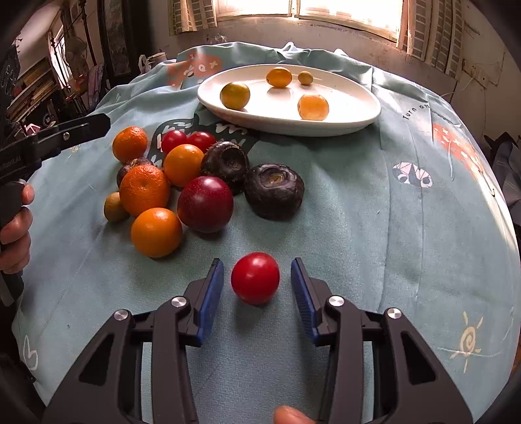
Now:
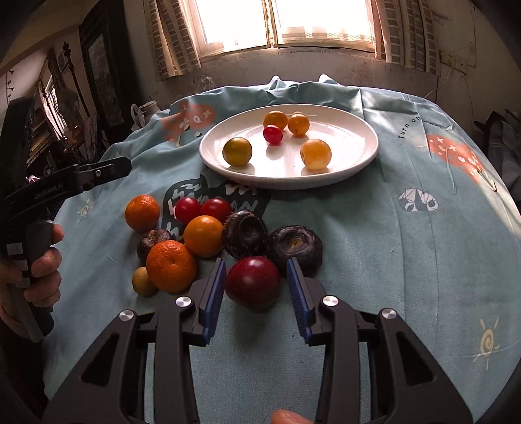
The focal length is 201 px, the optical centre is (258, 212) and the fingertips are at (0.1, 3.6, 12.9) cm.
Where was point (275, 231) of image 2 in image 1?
[257, 166]
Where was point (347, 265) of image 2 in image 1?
[329, 212]
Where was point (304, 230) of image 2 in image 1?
[287, 169]
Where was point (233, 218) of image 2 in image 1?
[216, 146]
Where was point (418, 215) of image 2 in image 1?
[410, 188]
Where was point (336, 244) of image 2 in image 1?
[320, 190]
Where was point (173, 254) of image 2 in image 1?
[146, 177]
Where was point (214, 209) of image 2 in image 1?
[199, 141]
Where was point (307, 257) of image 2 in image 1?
[285, 194]
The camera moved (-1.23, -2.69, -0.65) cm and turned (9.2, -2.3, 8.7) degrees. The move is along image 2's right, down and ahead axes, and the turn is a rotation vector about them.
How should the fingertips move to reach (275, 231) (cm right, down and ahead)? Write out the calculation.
In image 1: (257, 166)
Lens distortion: small
Corrected for the turn = (257, 166) rotated by (-9.2, 2.3, -8.7) degrees = (261, 199)
Disparity in y = 199 - 231 = -32 px
Pixels from centre = 199 - 212 = -13 px
Depth = (focal length * move down - pixels from centre * move ahead) / disparity = (201 * (-2.69) - (-13) * (-0.65)) / (-32) = (-540.69 - 8.45) / (-32) = -549.14 / (-32) = 17.2 cm
Right of the camera = (x - centre x) * depth / focal length = (275 - 258) * 17.2 / 201 = 1.5 cm
Down from the camera = (y - centre y) * depth / focal length = (231 - 212) * 17.2 / 201 = 1.6 cm
From the fingertips = (right, down, depth) - fingertips = (1.5, 1.6, 17.2) - (0.1, 3.6, 12.9) = (1.4, -2.0, 4.3) cm
Between the fingers? no
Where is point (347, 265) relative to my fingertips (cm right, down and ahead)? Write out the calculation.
In image 1: (329, 212)
Lens distortion: too large to triangulate
Depth by eye ≈ 14.1 cm
Right of the camera ≈ 6.9 cm
Down from the camera ≈ 4.1 cm
From the fingertips = (right, down, depth) - fingertips = (6.9, 4.1, 14.1) - (0.1, 3.6, 12.9) = (6.8, 0.5, 1.2) cm
Between the fingers? no
